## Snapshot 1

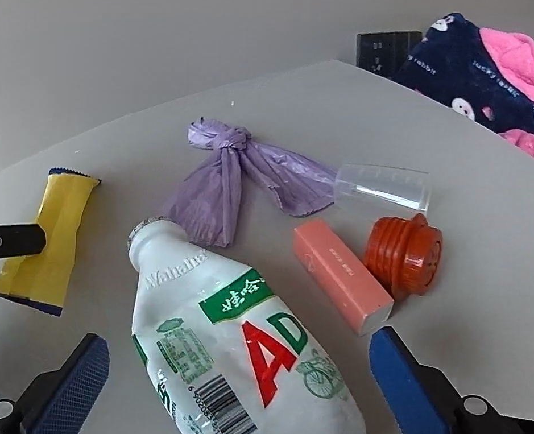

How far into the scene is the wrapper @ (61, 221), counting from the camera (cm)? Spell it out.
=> Twenty-one centimetres
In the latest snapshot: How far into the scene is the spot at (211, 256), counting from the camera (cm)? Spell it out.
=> Sixteen centimetres
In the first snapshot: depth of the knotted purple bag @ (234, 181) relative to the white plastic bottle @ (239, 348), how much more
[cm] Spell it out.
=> Eleven centimetres
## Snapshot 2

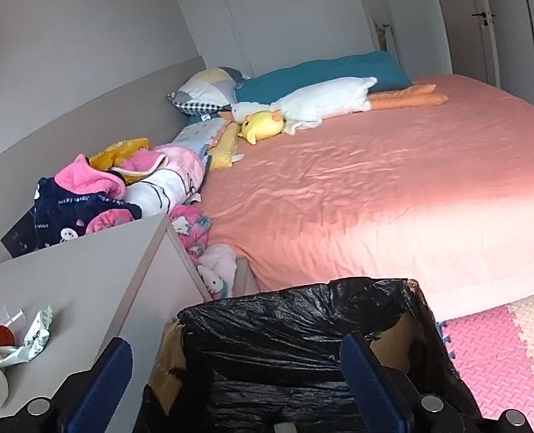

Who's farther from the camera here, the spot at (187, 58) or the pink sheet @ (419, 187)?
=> The spot at (187, 58)
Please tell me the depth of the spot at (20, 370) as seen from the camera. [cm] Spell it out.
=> Twenty-five centimetres
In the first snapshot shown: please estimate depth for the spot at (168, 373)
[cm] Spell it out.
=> Twelve centimetres
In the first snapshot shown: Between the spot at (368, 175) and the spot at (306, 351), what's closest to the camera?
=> The spot at (306, 351)
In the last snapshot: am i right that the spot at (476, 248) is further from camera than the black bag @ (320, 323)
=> Yes
